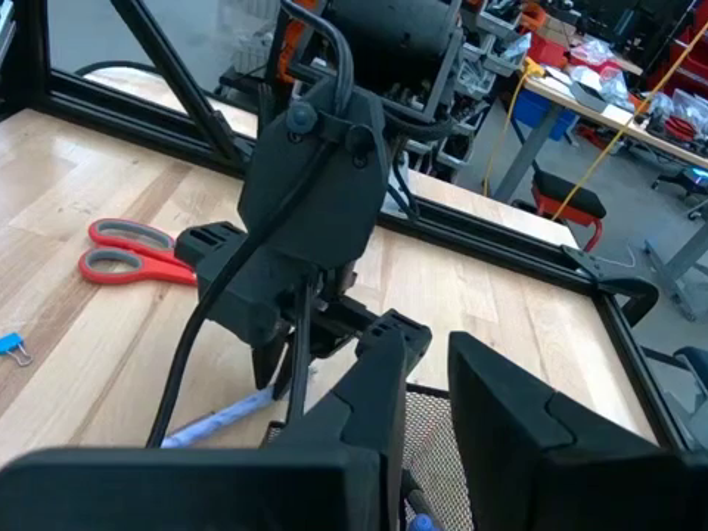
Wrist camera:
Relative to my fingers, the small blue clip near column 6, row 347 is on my left.
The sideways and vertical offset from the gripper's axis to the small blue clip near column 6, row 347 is 253 millimeters left and 101 millimeters down.
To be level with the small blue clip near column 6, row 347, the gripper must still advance 173 millimeters.
